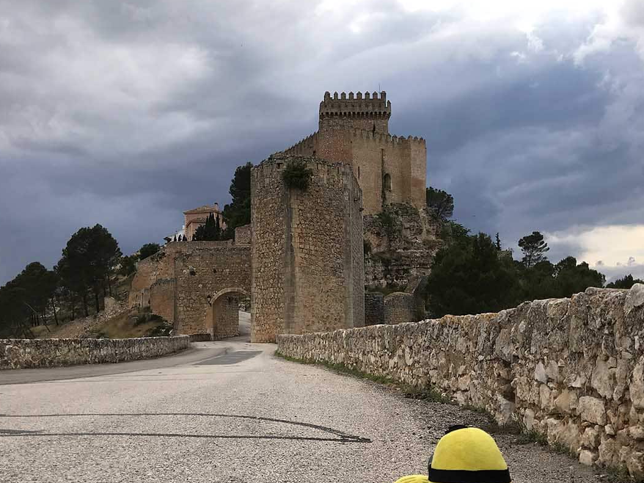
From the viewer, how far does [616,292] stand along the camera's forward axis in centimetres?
432

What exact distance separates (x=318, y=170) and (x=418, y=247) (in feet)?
89.1

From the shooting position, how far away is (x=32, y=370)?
50.3 ft

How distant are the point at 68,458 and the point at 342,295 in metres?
26.6

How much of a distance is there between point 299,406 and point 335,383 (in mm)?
3449

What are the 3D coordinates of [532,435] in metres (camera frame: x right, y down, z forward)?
(1.77, 1.63, 5.27)

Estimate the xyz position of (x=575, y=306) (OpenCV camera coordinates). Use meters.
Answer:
(1.89, 0.49, 4.75)

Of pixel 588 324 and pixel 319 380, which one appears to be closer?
pixel 588 324

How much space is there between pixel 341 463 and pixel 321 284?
2550cm

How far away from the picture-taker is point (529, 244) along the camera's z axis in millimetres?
72686

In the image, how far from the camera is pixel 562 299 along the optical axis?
5213mm

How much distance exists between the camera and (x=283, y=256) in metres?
29.2

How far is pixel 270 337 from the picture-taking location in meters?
30.7

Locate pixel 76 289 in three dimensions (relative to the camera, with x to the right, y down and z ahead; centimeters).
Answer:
(-2814, 554, 7140)

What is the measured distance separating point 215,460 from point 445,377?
4282 mm

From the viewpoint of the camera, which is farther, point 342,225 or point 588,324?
point 342,225

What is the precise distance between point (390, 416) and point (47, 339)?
1267cm

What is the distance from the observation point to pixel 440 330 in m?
8.26

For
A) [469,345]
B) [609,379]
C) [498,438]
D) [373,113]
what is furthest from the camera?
[373,113]

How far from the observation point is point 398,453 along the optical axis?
4931 millimetres

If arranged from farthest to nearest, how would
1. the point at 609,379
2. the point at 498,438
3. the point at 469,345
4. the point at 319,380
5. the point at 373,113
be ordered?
the point at 373,113
the point at 319,380
the point at 469,345
the point at 498,438
the point at 609,379

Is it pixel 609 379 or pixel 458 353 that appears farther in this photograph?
pixel 458 353

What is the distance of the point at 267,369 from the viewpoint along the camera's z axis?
14.8 m
